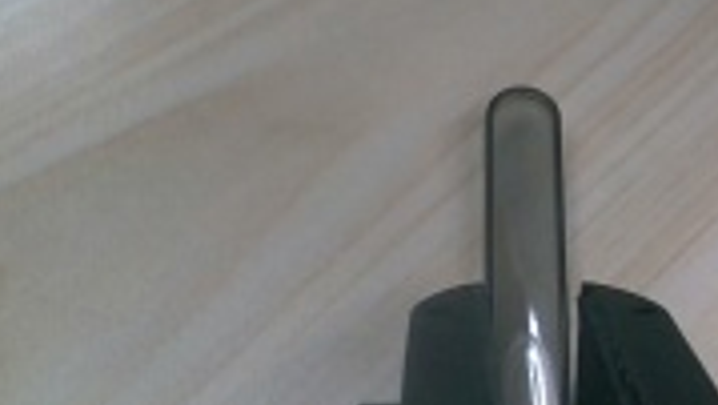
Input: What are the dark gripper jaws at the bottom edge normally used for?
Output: They are used for grasping and holding objects.
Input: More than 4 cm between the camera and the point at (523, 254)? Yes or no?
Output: yes
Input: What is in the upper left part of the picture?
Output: It is a pale surface with a wood grain pattern.
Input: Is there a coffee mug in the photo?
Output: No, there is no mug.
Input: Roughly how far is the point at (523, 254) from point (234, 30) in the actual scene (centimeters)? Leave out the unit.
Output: 7.3
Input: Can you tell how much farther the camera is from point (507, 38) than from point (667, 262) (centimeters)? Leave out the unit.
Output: 2.4
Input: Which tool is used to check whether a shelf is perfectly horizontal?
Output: A spirit level.
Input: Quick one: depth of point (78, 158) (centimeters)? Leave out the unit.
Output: 13.7
